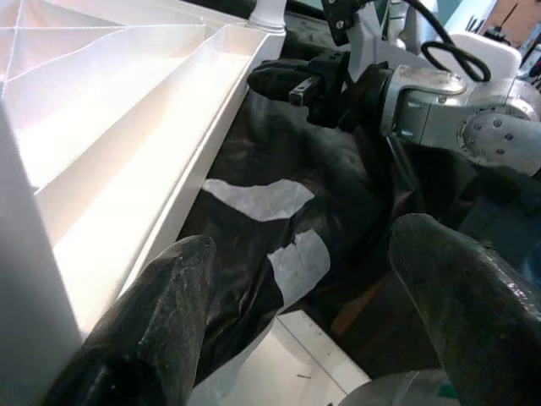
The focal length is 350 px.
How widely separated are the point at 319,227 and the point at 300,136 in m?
0.093

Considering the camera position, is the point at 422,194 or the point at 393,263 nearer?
the point at 393,263

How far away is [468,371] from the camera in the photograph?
6.5cm

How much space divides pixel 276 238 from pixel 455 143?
16.2 centimetres

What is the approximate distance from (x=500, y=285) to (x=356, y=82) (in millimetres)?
252

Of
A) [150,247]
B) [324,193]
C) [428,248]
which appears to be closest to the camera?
[428,248]

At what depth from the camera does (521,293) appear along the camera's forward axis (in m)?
0.061

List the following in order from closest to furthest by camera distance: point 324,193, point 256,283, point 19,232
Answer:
1. point 19,232
2. point 256,283
3. point 324,193

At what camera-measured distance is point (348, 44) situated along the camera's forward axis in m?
0.309

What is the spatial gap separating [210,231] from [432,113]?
191 millimetres

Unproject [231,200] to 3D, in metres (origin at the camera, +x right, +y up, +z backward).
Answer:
(-0.031, 0.001, -0.236)

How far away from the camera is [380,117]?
28.3cm

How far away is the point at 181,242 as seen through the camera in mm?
92

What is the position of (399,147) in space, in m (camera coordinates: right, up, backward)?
(0.113, 0.050, -0.313)

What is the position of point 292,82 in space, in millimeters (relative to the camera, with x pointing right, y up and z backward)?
(14, 104, -298)

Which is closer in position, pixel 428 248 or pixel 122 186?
pixel 428 248

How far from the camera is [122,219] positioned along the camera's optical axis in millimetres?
150

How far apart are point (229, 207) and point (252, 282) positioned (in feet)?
0.186

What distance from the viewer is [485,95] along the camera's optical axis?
0.248m

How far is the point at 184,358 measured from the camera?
0.228 ft

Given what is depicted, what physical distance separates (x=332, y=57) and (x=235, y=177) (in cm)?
13.6

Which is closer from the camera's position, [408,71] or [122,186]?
[122,186]

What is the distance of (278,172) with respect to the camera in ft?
0.926
